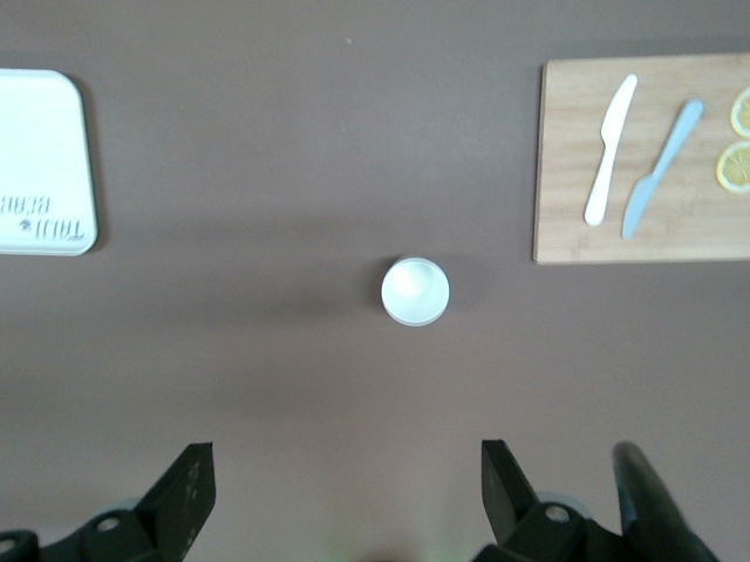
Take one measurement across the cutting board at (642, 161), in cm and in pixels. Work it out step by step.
True size: about 24.5 cm
Edges: (642, 57), (642, 261)
Size in the image = 261 - 57 = 204 px
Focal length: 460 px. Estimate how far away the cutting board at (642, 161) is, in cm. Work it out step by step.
Depth = focal length * true size / size in the image = 460 * 24.5 / 204 = 55.2 cm
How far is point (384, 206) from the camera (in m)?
0.57
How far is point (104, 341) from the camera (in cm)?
62.2
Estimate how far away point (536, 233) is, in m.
0.58
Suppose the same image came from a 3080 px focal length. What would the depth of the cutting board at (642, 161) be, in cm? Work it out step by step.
Depth = focal length * true size / size in the image = 3080 * 24.5 / 204 = 369.9 cm
